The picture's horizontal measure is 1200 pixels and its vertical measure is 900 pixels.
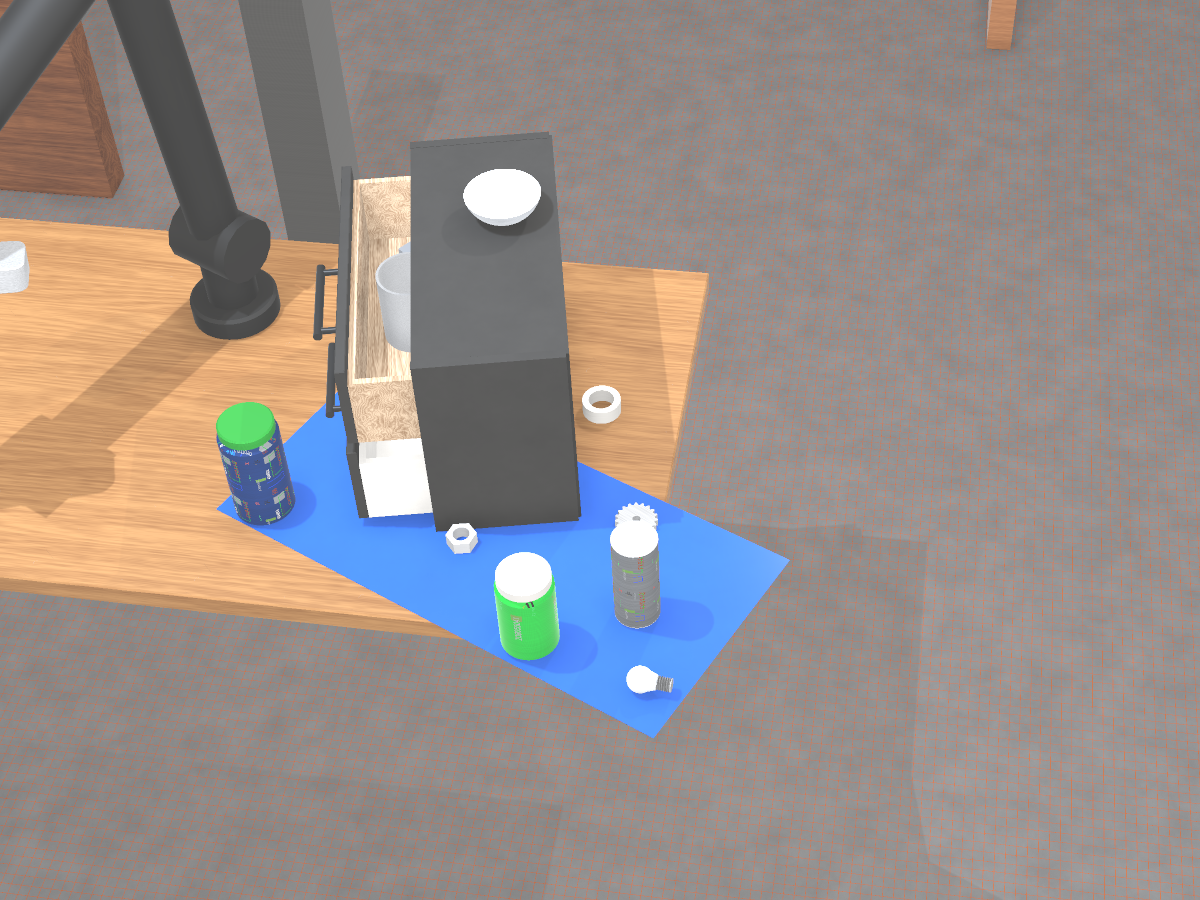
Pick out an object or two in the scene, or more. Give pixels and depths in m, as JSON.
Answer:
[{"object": "bulb", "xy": [647, 680], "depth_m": 2.164}]

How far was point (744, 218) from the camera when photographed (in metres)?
3.931

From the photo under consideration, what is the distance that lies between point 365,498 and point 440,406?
0.197 meters

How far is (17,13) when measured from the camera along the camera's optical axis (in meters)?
2.100

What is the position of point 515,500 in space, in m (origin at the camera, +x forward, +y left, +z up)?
(2.325, 0.100, -0.060)

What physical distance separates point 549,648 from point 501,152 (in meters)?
0.621

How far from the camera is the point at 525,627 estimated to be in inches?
85.41

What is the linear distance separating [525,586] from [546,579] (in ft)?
0.080

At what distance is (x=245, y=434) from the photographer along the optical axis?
7.463 feet

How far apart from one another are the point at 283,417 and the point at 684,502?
1083 millimetres

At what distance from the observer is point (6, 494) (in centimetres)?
242.9

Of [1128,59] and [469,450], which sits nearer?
[469,450]

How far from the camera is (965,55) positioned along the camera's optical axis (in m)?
4.267

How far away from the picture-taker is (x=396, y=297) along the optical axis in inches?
90.39

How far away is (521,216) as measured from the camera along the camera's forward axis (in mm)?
2286

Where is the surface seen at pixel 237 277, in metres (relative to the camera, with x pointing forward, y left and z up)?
(2.528, 0.465, 0.221)

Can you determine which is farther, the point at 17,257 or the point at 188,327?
the point at 188,327

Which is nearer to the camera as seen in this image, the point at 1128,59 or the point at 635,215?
the point at 635,215
